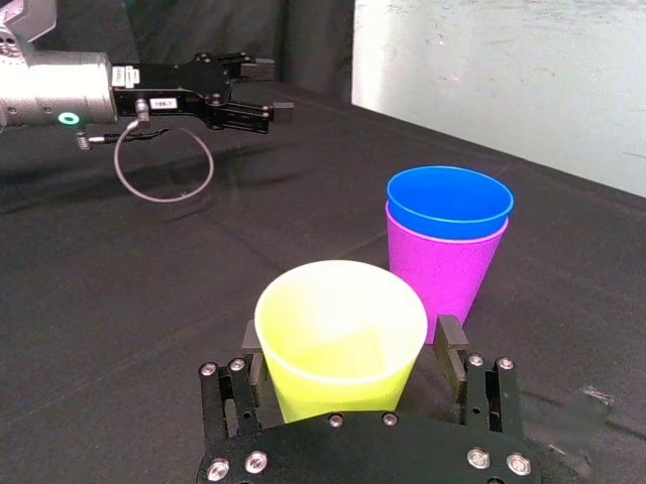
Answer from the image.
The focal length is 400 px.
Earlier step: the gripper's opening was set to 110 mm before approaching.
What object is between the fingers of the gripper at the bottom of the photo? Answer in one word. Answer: Cup
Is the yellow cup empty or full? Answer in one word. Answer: Empty
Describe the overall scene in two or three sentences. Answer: Several brightly coloured cups stand on a surface covered in dark cloth, with a blue one nested in a purple one and a yellow one nearer the camera. A second robot arm with a black gripper reaches in from the upper left. A pale panel is visible at the upper right.
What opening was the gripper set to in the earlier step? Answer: 110 mm
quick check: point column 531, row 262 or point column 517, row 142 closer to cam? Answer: point column 531, row 262
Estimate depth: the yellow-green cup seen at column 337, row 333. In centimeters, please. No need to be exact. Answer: 18
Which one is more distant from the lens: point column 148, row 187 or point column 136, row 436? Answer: point column 148, row 187
